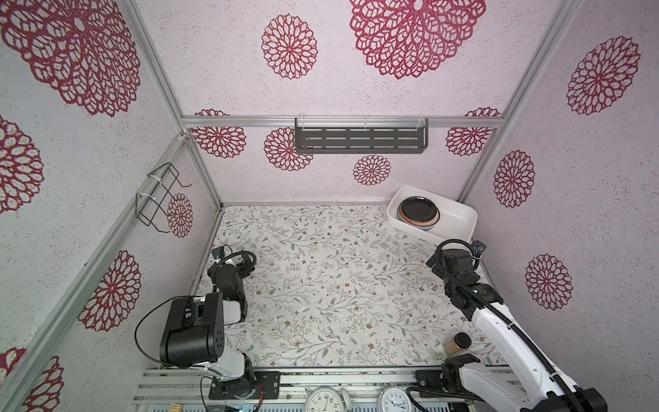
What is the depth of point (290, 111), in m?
0.941
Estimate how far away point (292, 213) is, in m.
1.210
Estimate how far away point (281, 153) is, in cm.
108.3
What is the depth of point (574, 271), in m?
0.710
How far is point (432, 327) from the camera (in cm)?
87.1
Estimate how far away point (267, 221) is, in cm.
117.8
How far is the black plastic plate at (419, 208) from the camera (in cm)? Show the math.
Real size ≈ 15.8 cm
Edges: (401, 204), (437, 212)
Size in the image = √((437 − 401)² + (212 − 204)²) = 37 px
Focal length ≈ 260 px
Depth = focal length × real size ÷ size in the image = 260 × 15.8 ÷ 37 = 111.0 cm
